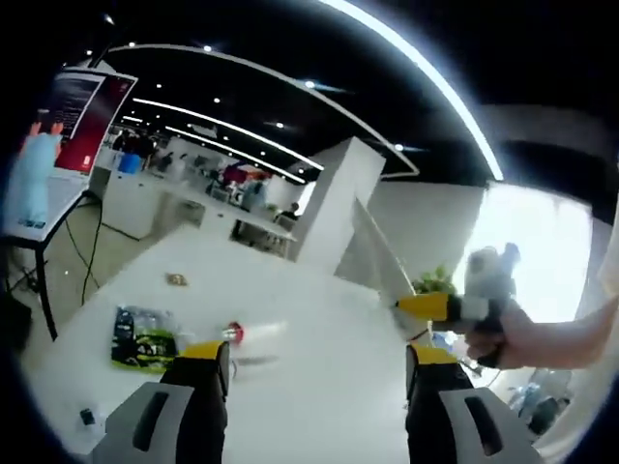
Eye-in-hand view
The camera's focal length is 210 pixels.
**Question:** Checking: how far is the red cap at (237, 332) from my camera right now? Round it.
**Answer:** I'd say 35 centimetres.

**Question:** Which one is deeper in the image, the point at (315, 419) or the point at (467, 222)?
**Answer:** The point at (467, 222) is the farther one.

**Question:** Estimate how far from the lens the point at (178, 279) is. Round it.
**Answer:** It's about 45 centimetres away.

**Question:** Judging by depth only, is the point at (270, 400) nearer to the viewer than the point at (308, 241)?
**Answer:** yes

